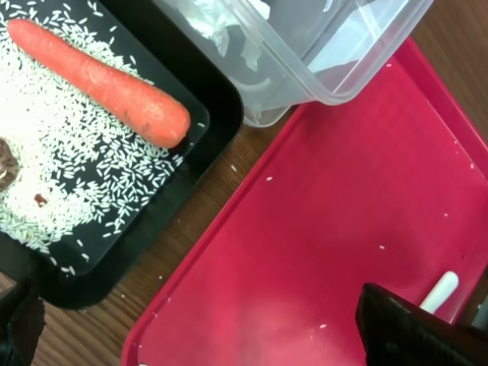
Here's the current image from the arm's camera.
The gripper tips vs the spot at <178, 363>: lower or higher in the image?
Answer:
The gripper tips are higher in the image.
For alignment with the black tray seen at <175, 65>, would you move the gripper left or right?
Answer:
That's left.
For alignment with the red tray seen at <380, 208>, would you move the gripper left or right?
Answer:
That's right.
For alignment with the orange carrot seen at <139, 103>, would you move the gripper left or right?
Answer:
That's left.
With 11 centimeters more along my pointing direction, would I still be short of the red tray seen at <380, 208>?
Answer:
Yep.
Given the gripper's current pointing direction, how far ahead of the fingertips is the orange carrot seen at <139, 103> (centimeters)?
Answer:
Roughly 14.9 centimeters.
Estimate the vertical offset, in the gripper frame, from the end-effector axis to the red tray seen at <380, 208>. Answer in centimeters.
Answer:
The TCP, moving up or down in gripper coordinates to center on the red tray seen at <380, 208>, needs to go 9.8 centimeters down.
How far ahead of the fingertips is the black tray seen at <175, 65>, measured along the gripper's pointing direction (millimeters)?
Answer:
Roughly 192 millimeters ahead of the tips.
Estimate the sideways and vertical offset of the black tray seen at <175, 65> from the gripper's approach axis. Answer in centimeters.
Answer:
You'd move 1.8 centimeters to the left and 4.3 centimeters up.
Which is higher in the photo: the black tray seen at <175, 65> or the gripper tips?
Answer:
In the photo, the black tray seen at <175, 65> appears higher than the gripper tips.
